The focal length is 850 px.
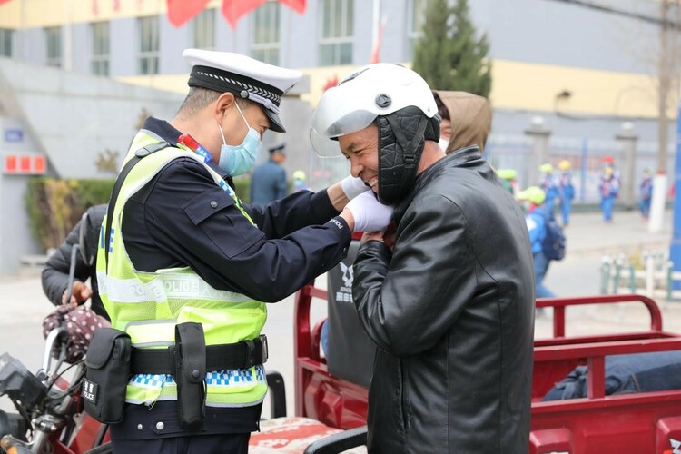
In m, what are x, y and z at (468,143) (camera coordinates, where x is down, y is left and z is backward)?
(-0.39, -0.60, -3.98)

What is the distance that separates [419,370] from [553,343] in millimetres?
1832

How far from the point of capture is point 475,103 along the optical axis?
13.1 ft

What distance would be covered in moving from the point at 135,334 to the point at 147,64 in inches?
1178

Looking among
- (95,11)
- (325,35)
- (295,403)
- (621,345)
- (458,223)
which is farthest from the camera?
(95,11)

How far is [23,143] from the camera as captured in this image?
1308 centimetres

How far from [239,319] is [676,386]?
74.5 inches

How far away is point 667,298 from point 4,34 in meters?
32.6

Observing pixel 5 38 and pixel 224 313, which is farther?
pixel 5 38

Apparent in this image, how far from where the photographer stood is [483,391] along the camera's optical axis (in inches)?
81.4

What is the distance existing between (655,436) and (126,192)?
2.07 meters

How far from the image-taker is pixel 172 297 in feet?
7.54

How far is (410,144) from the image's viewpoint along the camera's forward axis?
7.19 feet

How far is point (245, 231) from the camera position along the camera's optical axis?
2.29 metres

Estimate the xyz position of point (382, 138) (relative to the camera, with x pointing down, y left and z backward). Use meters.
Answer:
(-0.23, -0.11, -2.19)

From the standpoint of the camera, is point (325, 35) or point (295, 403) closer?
point (295, 403)

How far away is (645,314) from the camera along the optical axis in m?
9.43

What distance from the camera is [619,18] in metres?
29.1

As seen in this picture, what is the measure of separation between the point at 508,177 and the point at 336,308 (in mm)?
6305

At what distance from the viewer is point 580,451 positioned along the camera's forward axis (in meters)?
2.96

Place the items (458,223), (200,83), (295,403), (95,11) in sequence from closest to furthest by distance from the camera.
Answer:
(458,223)
(200,83)
(295,403)
(95,11)

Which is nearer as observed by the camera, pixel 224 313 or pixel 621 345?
pixel 224 313

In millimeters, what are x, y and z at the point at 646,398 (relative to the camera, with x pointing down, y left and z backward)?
(612, -1092, -3035)
